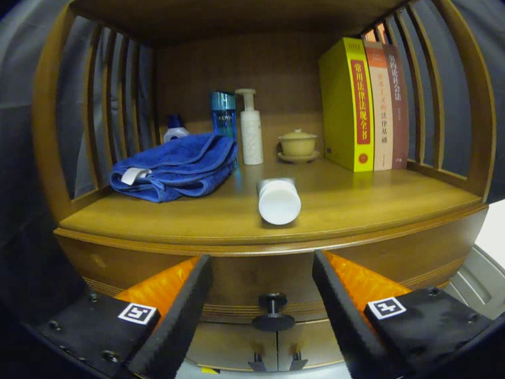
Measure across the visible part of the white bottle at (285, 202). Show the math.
Real size: about 3.6 cm
Edge pixels: (258, 202), (301, 202)
Apparent size = 301 - 258 = 43 px
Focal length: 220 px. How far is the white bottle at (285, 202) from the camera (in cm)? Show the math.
Distance = focal length * real size / apparent size = 220 * 3.6 / 43 = 18.4 cm
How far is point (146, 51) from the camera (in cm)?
40.6
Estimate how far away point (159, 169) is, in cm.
27.2
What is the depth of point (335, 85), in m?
0.373
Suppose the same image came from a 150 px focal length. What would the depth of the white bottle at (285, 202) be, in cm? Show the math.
Distance = focal length * real size / apparent size = 150 * 3.6 / 43 = 12.6 cm
